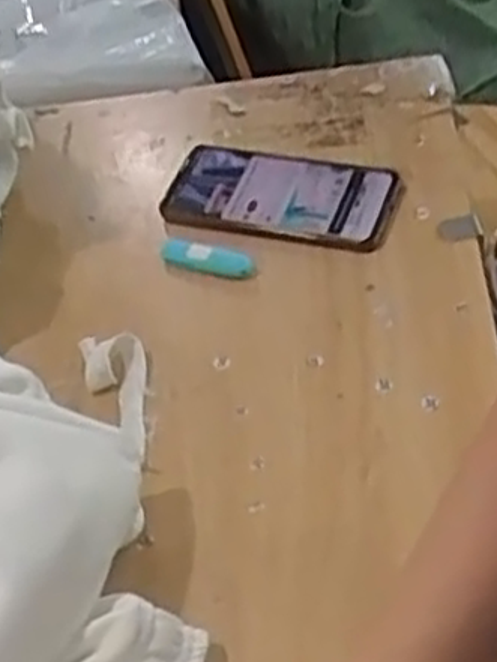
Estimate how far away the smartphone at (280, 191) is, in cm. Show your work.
Edge pixels: (172, 181), (394, 210)
Actual size across the view ≈ 16.3 cm
Size in pixels = sqrt((394 - 172)^2 + (210 - 181)^2) = 224 px
Focal length ≈ 1040 px
Distance = focal length * actual size / size in pixels = 1040 * 16.3 / 224 = 75.7 cm
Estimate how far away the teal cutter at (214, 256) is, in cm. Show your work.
Edge pixels: (161, 250), (255, 269)
Actual size across the view ≈ 6.7 cm
Size in pixels = sqrt((255 - 161)^2 + (269 - 250)^2) = 96 px
Distance = focal length * actual size / size in pixels = 1040 * 6.7 / 96 = 72.6 cm
